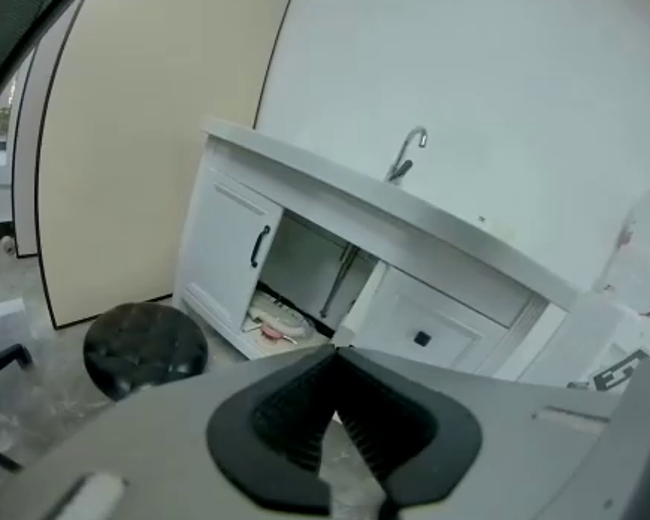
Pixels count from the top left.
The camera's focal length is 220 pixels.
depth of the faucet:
0.71 meters
